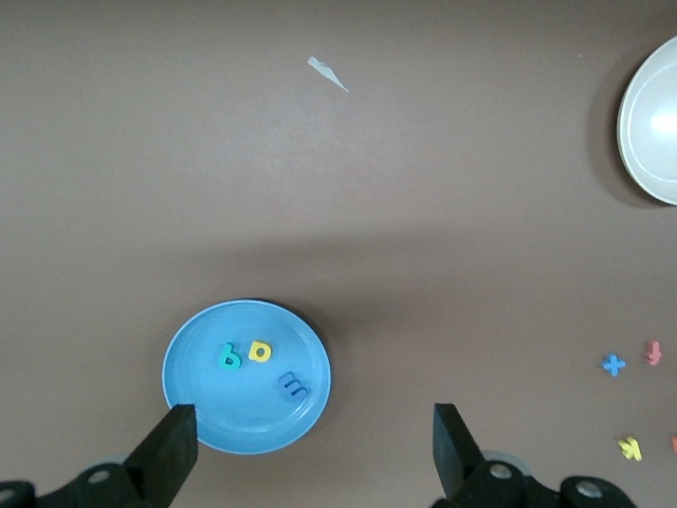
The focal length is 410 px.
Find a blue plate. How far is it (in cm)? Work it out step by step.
Location: (245, 360)
Opposite edges: (195, 316), (300, 436)
Span in pixels = sqrt((300 - 195)**2 + (436 - 316)**2) = 159 px
Real span ~ 19.6 cm
Depth = focal length * real span / span in pixels = 410 * 19.6 / 159 = 50.5 cm
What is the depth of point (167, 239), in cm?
47.5
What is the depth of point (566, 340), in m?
0.535
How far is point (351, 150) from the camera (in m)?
0.472
